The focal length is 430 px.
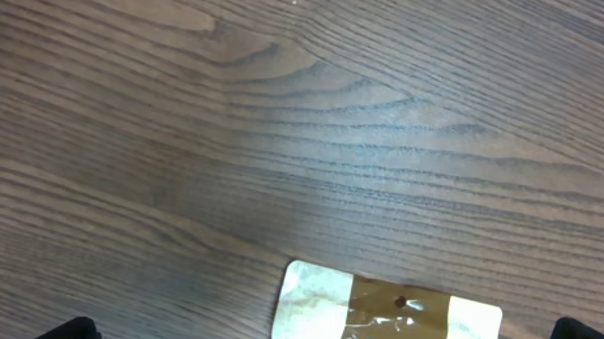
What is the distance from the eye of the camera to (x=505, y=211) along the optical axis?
284 millimetres

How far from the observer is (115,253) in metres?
0.265

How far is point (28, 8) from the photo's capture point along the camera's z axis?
25.5cm

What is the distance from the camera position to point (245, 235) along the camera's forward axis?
0.271 m

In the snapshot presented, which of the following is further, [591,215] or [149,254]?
[591,215]

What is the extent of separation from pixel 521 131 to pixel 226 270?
0.713ft

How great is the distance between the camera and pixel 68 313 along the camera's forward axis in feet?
0.867

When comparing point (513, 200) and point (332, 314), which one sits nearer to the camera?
point (332, 314)

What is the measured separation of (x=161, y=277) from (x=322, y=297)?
103mm

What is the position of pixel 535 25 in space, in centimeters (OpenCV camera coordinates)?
(15.6, -9.6, 28.0)

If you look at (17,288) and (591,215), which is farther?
(591,215)

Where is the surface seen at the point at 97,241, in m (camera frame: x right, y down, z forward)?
(-0.126, 0.045, 0.264)

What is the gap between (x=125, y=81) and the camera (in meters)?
0.261

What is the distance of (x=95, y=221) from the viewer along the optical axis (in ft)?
0.863

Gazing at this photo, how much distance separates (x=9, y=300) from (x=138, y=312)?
7.7cm

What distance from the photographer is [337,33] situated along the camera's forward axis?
0.886 feet

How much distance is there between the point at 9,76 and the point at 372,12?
0.221 m

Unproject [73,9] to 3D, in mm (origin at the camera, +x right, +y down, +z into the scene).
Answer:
(-133, -93, 257)

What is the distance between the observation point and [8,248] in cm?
26.0

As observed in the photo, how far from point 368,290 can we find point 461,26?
18.2 centimetres

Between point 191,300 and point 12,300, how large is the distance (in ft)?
0.353
